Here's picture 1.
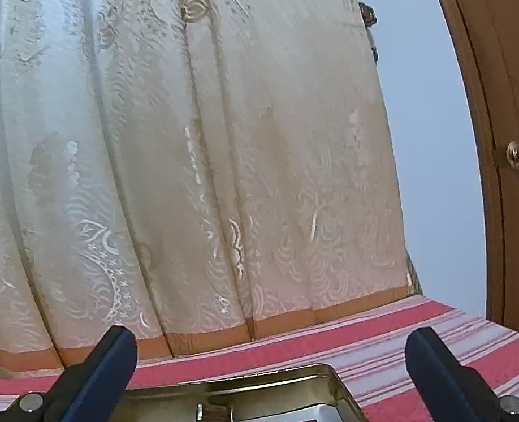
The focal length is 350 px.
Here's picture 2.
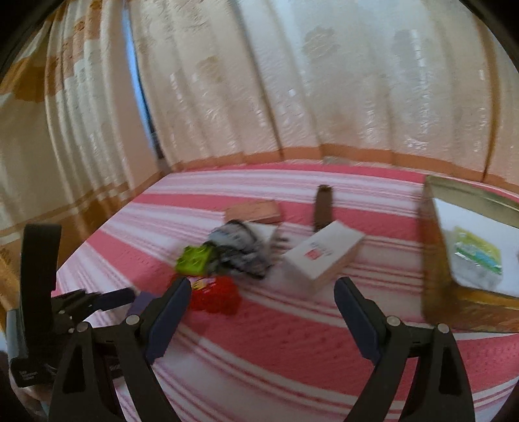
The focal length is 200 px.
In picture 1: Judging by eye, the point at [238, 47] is 38.1 cm from the camera.
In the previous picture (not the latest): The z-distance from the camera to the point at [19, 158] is 36.5 cm.
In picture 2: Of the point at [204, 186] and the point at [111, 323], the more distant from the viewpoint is the point at [204, 186].
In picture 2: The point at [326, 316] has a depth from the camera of 14.7 cm.
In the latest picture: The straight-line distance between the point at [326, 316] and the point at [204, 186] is 37.1 cm.
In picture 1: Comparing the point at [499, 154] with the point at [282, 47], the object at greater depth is the point at [499, 154].
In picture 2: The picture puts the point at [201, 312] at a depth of 17.2 cm.
